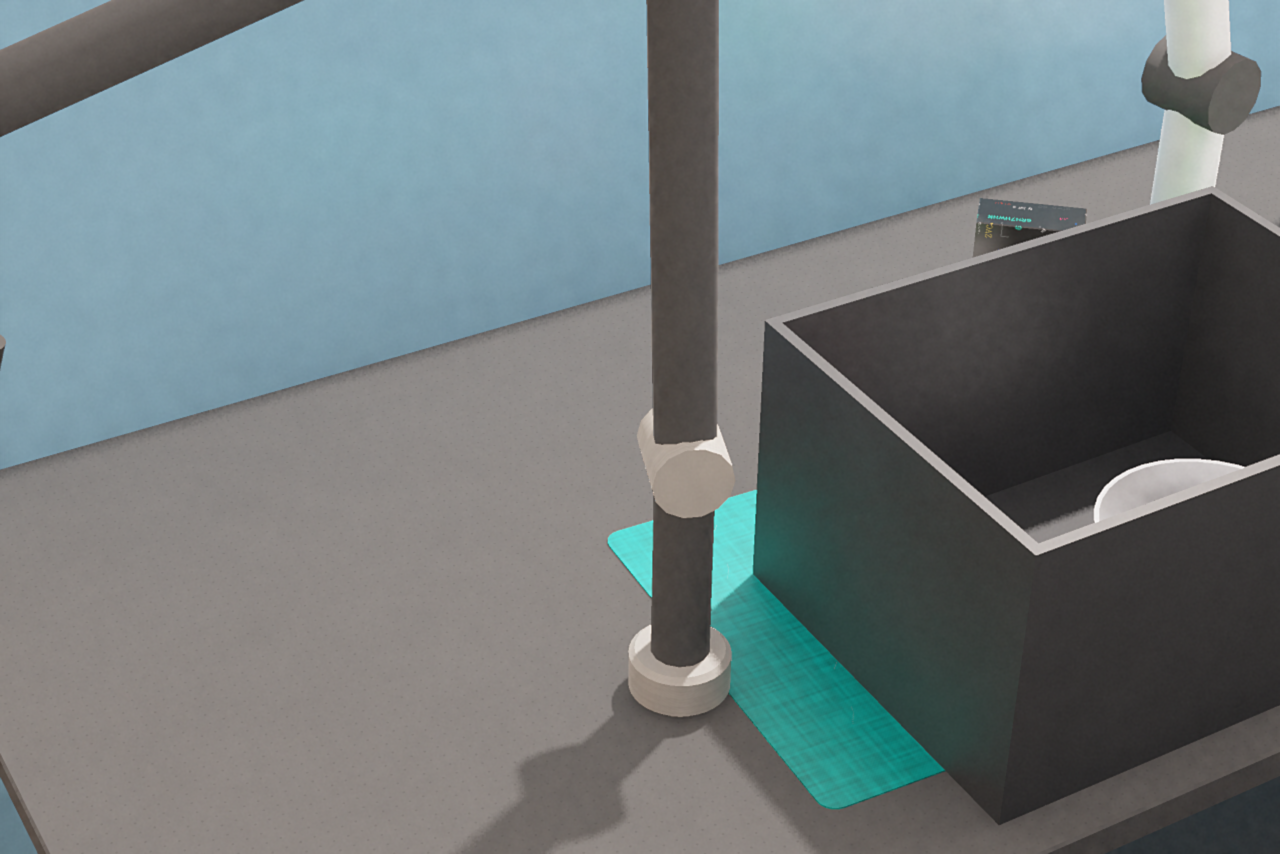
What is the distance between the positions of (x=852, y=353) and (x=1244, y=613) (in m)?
0.323

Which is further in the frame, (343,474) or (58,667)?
(343,474)

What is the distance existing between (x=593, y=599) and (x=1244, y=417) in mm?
524

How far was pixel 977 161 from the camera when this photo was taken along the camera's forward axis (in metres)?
2.174

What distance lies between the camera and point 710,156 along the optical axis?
1.349m

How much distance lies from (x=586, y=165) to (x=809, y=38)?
0.230 metres

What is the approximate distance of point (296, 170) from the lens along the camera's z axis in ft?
5.912

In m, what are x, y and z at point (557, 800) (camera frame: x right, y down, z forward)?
(-0.054, 0.244, 1.506)

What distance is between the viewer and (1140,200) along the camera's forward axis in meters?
2.183

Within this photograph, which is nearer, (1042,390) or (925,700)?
(925,700)

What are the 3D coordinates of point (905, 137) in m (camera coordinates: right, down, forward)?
(0.243, -0.265, 2.112)

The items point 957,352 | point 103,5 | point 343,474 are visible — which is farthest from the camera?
point 343,474

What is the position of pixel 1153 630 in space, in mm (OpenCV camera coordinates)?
(326, 129, 1466)

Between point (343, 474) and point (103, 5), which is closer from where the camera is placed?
point (103, 5)

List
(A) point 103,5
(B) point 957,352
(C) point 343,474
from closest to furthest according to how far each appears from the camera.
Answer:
(A) point 103,5 → (B) point 957,352 → (C) point 343,474

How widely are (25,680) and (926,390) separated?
0.672 meters

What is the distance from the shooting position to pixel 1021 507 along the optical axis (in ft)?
5.807

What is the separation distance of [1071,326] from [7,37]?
31.55 inches

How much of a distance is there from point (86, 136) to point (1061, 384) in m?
0.753

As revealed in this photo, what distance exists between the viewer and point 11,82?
3.888 feet

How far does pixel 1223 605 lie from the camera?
1.492 metres

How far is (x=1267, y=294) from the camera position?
5.616 ft

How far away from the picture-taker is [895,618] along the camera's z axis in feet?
5.033
